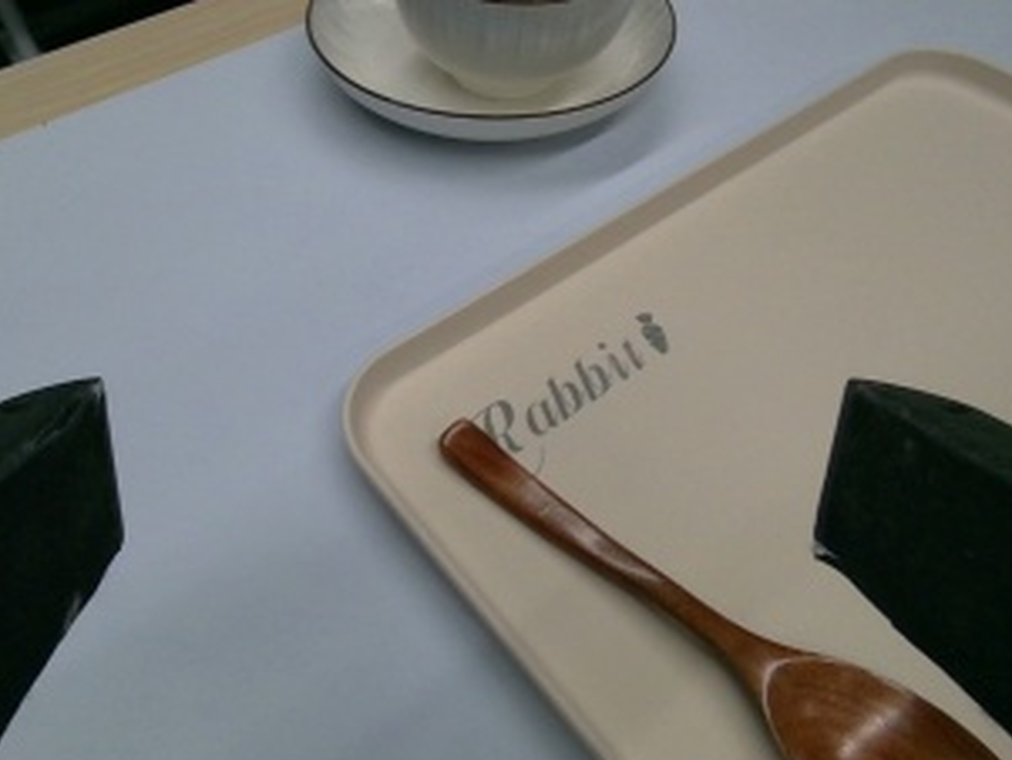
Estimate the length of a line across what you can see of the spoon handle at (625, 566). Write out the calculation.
True size: about 11.7 cm
Edge pixels: (441, 438), (772, 668)
Apparent size = sqrt((772 - 441)^2 + (668 - 438)^2) = 403 px
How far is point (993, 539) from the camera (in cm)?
7.0
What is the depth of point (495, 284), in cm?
27.6
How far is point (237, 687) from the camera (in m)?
0.207
